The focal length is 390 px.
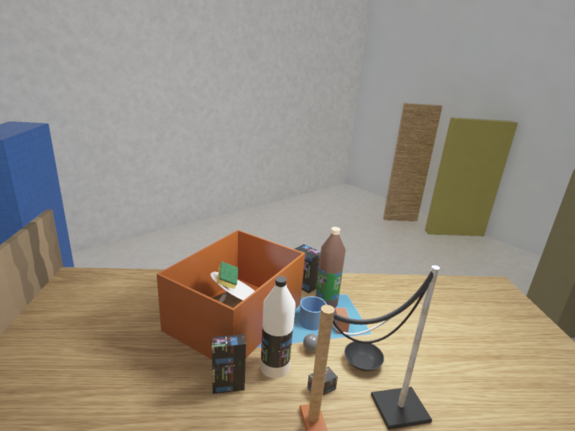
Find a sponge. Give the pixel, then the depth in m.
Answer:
[228,275], 1.263 m

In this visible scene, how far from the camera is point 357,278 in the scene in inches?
65.00

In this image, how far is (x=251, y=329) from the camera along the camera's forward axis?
3.846 feet

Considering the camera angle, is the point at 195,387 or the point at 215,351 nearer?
the point at 215,351

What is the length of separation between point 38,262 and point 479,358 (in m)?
1.56

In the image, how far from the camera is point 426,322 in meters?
1.41

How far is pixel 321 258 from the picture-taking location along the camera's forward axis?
4.539 feet

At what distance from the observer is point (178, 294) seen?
1160 mm

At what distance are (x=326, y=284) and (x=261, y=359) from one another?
0.39 m

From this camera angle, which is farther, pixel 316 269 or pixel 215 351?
pixel 316 269

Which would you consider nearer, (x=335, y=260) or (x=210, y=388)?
(x=210, y=388)

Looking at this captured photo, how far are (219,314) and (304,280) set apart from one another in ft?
1.65

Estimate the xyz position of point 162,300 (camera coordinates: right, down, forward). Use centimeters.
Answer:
(-39.1, 26.7, 121.5)

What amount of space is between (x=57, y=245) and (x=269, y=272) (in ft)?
2.80

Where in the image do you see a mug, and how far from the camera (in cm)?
(309, 317), 130.7 cm

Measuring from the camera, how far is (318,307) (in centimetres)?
138.4

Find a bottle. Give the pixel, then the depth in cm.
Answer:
[277, 330], 105.6 cm

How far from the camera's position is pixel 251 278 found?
153.9 centimetres

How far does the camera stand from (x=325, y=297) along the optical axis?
4.661ft

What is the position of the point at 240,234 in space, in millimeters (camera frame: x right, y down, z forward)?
(-182, 74, 1497)

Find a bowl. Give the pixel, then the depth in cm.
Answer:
[364, 355], 122.6 cm
